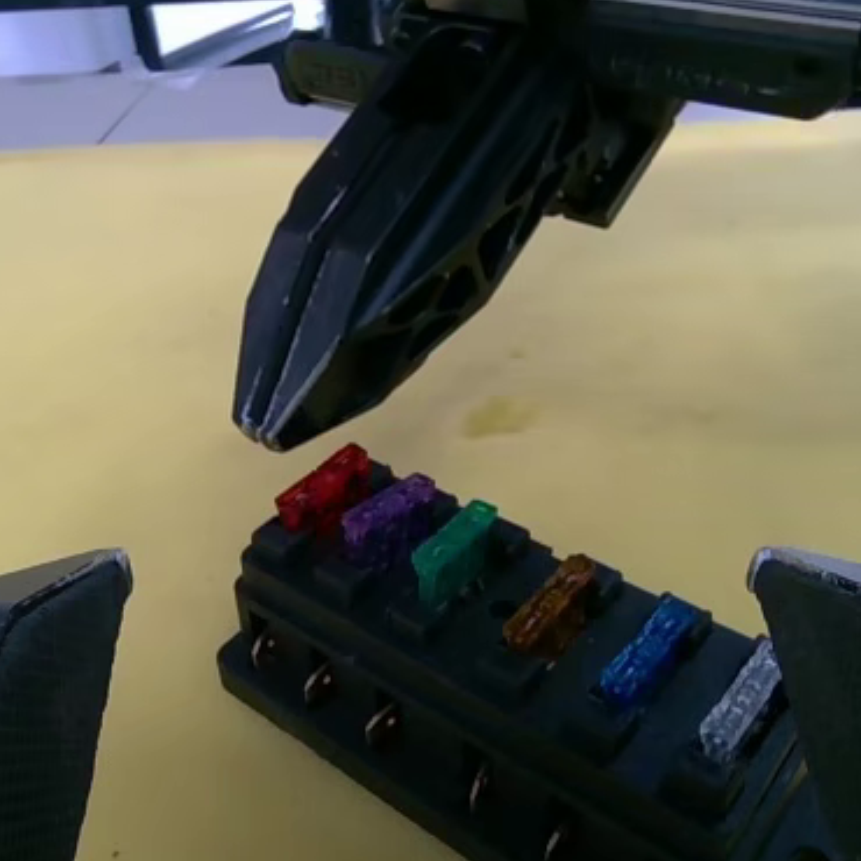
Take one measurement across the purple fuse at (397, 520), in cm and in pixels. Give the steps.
Physical size ~ 1.9 cm
Edge pixels: (344, 553), (434, 499)
Size in pixels = sqrt((434 - 344)**2 + (553 - 499)**2) = 105 px
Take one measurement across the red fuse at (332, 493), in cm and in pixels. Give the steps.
Physical size ~ 2.0 cm
Edge pixels: (287, 527), (369, 466)
Size in pixels = sqrt((369 - 287)**2 + (527 - 466)**2) = 102 px
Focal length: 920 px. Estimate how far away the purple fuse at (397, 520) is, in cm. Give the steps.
Distance = focal length * physical size / size in pixels = 920 * 1.9 / 105 = 16.6 cm
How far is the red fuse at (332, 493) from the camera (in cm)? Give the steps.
Distance = focal length * physical size / size in pixels = 920 * 2.0 / 102 = 18.0 cm
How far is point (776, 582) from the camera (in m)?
0.099
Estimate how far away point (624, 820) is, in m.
0.127
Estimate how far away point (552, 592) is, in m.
0.148
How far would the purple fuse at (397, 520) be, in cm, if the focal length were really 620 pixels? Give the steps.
Distance = focal length * physical size / size in pixels = 620 * 1.9 / 105 = 11.2 cm
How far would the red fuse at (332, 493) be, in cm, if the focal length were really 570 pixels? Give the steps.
Distance = focal length * physical size / size in pixels = 570 * 2.0 / 102 = 11.2 cm
